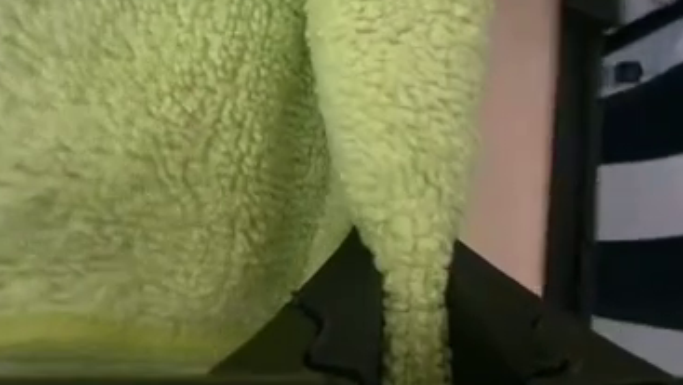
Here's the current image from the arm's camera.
Camera-to-surface at column 138, row 175 range? A rough figure will do.
Answer: Looks like 10 centimeters.
Of the surface at column 159, row 322 and the surface at column 557, row 39, which lies nearer to the camera?
Answer: It looks like the surface at column 159, row 322 is nearer.
Give me the range from the camera to the surface at column 159, row 246. A rough figure will do.
Answer: Close to 10 centimeters.
